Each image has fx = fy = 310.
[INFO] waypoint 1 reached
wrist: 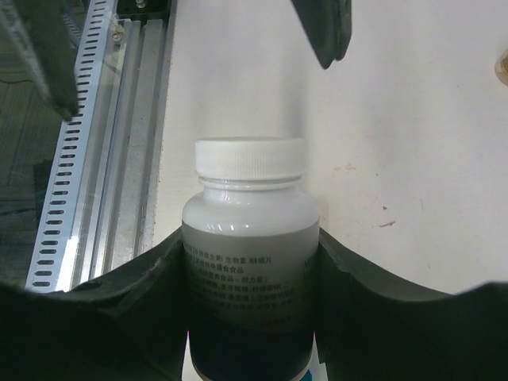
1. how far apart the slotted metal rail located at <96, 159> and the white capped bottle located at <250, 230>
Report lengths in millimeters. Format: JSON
{"value_mm": 311}
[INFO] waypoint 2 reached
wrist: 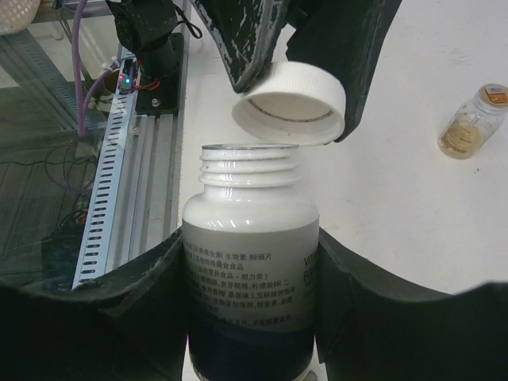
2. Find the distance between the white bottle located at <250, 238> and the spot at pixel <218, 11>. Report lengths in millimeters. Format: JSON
{"value_mm": 85}
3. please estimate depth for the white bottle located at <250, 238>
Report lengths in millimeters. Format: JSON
{"value_mm": 97}
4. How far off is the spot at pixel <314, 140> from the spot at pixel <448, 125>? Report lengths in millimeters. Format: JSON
{"value_mm": 393}
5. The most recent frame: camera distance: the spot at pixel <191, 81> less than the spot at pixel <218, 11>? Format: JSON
{"value": false}
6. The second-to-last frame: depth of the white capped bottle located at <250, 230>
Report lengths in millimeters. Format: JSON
{"value_mm": 93}
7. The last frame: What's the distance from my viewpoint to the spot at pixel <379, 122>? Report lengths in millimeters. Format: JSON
{"value_mm": 466}
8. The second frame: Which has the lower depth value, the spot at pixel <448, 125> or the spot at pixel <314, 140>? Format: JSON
{"value": "spot at pixel <314, 140>"}
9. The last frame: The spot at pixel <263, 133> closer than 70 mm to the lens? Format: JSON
{"value": false}
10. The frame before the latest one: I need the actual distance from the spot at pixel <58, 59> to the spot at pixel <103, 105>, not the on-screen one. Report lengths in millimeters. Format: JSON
{"value_mm": 301}
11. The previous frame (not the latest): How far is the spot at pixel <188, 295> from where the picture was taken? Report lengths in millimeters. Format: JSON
{"value_mm": 115}
